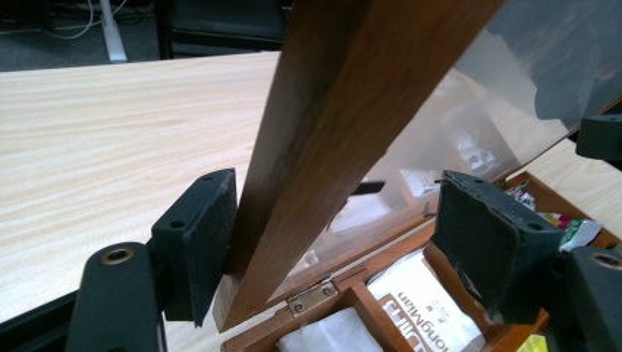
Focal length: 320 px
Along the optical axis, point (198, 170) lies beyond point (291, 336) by 4.6 in.
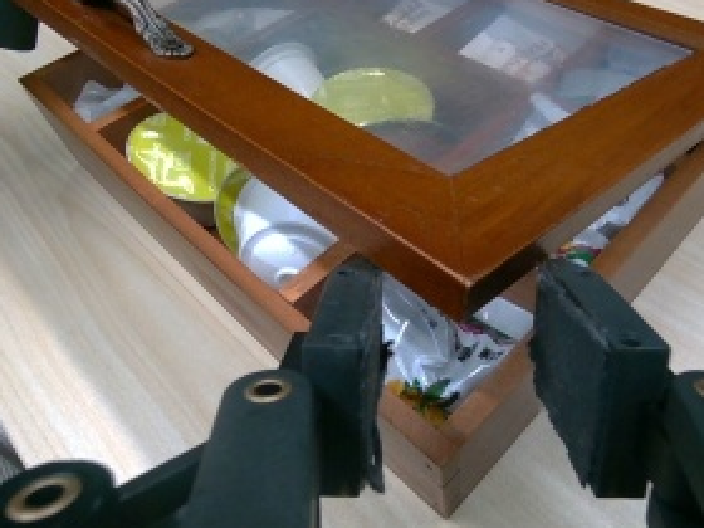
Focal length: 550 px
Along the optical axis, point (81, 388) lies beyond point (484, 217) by 4.8 in.
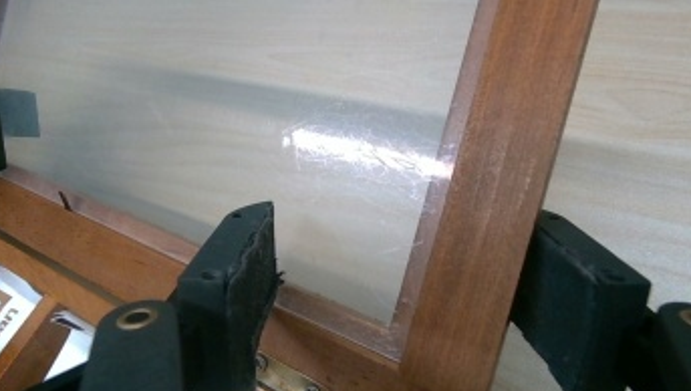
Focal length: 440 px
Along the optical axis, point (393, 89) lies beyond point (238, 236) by 5.1 in.
